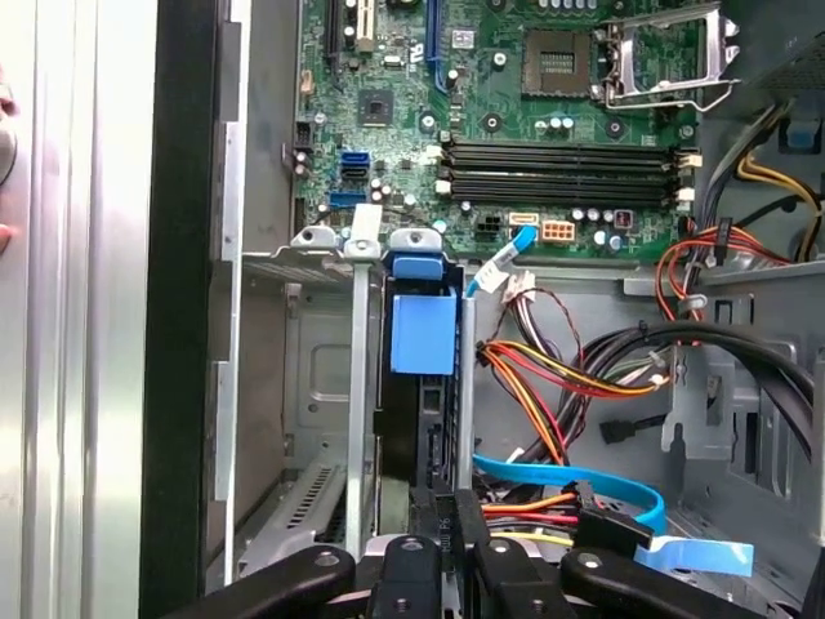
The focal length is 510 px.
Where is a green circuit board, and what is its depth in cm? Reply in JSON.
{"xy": [487, 38], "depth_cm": 31.1}
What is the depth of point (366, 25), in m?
0.300
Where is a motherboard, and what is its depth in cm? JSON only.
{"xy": [459, 115], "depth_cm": 31.1}
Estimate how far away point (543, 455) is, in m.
0.254
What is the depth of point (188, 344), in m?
0.155
